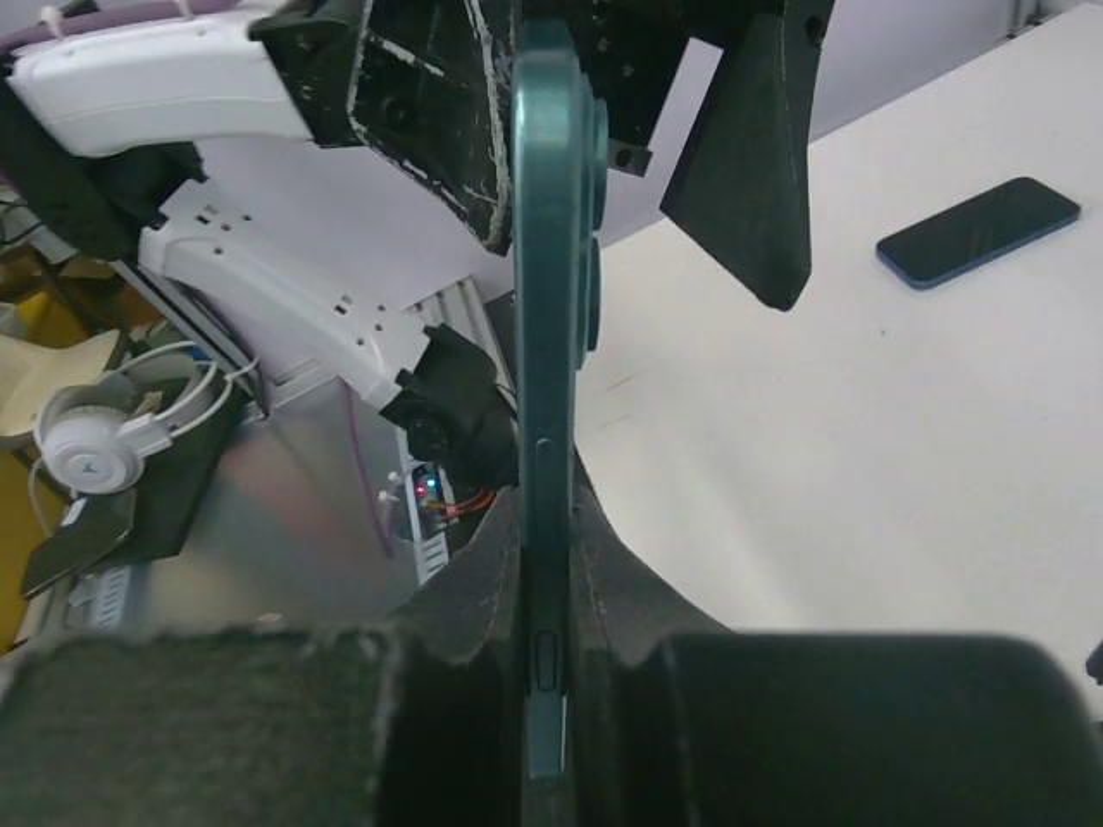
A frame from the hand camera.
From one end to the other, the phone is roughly 5.9 in.
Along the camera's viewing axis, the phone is 22.7 in out.
